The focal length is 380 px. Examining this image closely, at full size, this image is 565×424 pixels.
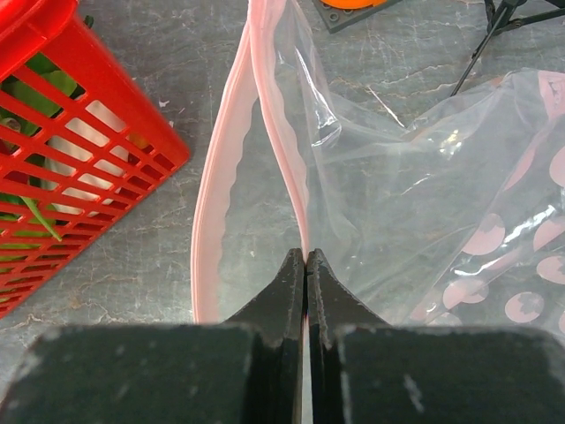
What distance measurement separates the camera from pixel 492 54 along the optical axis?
1.160ft

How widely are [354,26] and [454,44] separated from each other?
3.96 inches

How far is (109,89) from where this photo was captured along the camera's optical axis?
22.8 centimetres

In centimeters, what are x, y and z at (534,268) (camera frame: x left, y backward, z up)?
(-22.6, -32.4, -5.1)

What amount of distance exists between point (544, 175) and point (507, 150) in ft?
0.130

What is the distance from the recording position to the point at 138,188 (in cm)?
34.8

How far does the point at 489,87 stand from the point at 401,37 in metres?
0.099

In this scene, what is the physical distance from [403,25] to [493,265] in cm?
25.0

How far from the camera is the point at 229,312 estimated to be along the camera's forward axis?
0.354m

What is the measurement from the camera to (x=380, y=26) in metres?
0.378

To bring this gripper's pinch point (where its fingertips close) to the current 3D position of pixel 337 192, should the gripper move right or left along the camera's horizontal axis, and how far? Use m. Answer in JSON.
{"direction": "right", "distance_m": 0.042}

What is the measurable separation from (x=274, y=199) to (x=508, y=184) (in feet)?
0.725

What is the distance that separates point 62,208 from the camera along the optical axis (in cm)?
30.0

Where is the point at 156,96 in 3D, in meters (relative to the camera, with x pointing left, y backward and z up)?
(0.130, -0.407, 0.120)

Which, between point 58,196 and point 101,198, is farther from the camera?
point 101,198

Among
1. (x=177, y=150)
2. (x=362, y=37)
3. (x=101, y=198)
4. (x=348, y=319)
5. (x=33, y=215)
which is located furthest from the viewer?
(x=362, y=37)

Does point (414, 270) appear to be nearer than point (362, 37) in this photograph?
Yes

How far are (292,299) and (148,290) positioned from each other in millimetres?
309

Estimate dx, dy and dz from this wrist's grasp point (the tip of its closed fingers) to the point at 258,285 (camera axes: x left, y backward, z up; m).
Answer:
(0.031, -0.204, -0.051)

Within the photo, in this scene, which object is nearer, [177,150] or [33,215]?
[33,215]

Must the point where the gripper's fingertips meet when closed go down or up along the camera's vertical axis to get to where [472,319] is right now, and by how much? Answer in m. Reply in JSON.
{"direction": "down", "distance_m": 0.078}

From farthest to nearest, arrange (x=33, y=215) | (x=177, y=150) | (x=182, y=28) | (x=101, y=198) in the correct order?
(x=182, y=28) > (x=177, y=150) > (x=101, y=198) > (x=33, y=215)

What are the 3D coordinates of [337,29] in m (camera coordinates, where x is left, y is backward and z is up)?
(-0.057, -0.384, 0.185)

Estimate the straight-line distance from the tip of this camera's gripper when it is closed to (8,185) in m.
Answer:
0.191

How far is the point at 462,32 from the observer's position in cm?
36.2

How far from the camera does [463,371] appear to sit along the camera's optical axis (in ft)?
0.101

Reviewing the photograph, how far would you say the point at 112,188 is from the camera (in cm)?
31.8
